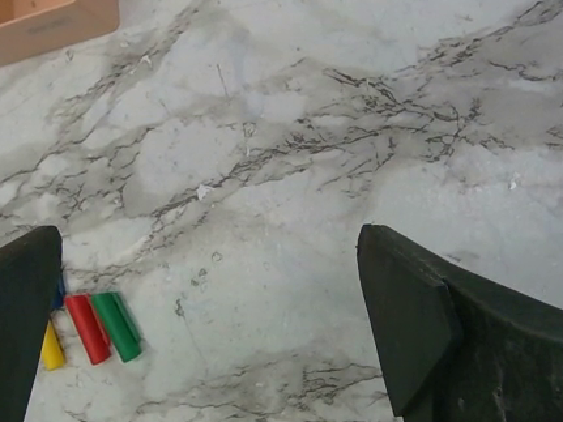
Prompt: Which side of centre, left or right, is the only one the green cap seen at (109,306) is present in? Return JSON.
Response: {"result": "left"}

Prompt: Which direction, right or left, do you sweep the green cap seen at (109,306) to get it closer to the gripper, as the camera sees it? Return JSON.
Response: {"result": "right"}

